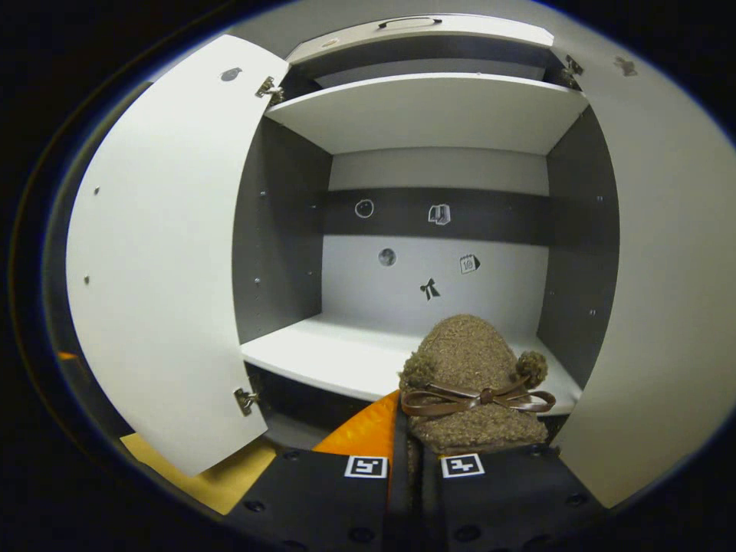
In this image, the depth of the spot at x=299, y=198 is roughly 465 millimeters.
Judging by eye, the spot at x=461, y=192 is 443 millimeters from the camera.
Between the spot at x=364, y=431 and the spot at x=376, y=119, the object deeper in the scene is the spot at x=376, y=119.
From the lens, the spot at x=440, y=410 is about 89 millimeters away.
Judging by eye, the spot at x=485, y=235 is 434 millimeters from the camera.
The spot at x=523, y=287 lies at roughly 413 millimeters from the camera.
distance from the spot at x=440, y=410 to the spot at x=461, y=192 is roughly 468 millimeters
